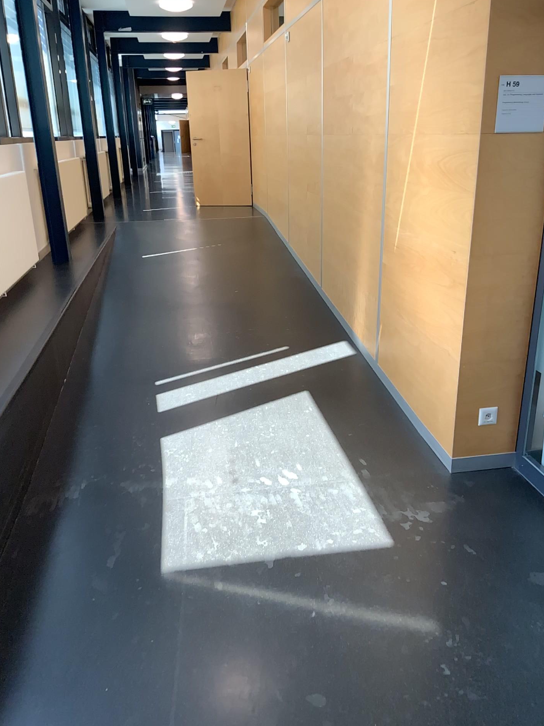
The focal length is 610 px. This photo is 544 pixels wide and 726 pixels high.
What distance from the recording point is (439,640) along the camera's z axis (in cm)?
203

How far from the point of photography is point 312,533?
2579 millimetres

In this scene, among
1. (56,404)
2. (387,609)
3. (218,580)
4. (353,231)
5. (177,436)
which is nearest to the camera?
(387,609)

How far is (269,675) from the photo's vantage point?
6.27 ft

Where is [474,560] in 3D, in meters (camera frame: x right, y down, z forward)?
(0.78, 0.76, 2.39)

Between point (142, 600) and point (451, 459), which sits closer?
point (142, 600)

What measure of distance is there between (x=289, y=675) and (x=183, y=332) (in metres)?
3.15

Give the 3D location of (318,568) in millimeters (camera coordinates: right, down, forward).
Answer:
(179, 789, 2369)

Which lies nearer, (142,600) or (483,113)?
(142,600)

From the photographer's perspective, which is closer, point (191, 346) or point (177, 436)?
point (177, 436)

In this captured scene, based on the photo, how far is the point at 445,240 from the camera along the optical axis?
2855mm

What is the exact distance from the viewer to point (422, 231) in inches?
123

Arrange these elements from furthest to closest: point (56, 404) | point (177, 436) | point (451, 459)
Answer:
point (56, 404), point (177, 436), point (451, 459)

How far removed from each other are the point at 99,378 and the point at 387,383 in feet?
6.13

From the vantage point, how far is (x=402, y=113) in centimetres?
325

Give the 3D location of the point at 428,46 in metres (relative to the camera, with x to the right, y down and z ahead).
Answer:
(0.73, -1.47, 2.84)

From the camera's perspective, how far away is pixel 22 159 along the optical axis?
15.4 feet

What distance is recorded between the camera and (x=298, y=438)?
3.35 m

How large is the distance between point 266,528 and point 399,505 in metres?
0.61

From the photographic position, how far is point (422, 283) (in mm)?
3211

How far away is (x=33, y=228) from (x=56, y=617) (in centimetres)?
344

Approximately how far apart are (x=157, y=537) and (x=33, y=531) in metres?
0.54

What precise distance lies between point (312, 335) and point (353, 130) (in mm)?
1484
